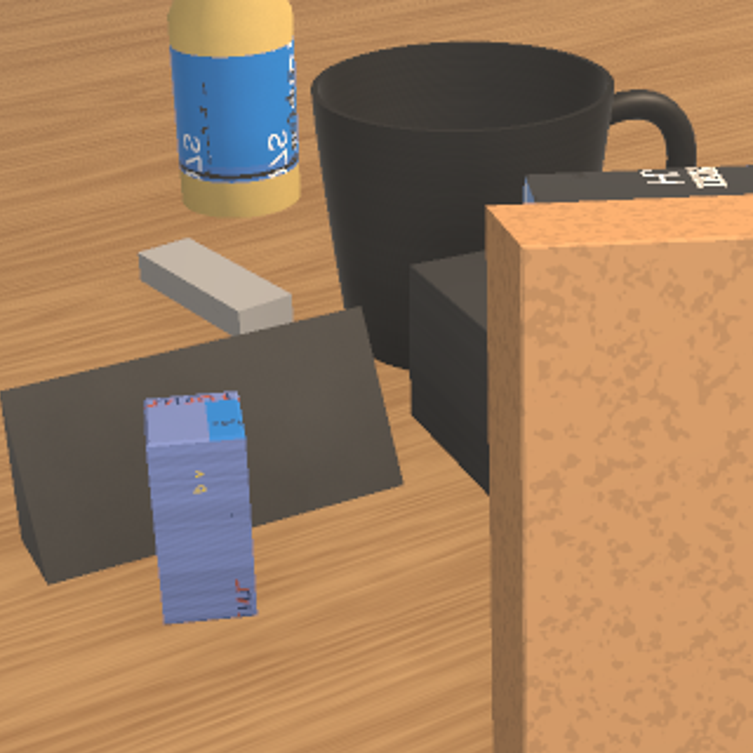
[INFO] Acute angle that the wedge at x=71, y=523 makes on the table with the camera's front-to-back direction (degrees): 63 degrees
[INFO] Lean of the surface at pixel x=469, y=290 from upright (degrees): 90 degrees
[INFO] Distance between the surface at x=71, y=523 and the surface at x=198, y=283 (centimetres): 15.9cm
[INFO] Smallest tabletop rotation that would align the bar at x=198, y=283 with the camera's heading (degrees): 37 degrees
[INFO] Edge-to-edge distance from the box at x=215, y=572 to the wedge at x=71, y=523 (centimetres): 0.9cm
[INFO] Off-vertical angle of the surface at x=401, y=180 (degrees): 6 degrees
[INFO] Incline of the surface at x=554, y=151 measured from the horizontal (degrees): 85 degrees
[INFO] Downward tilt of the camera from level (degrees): 27 degrees
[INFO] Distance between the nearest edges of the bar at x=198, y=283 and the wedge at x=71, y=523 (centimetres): 8.5cm
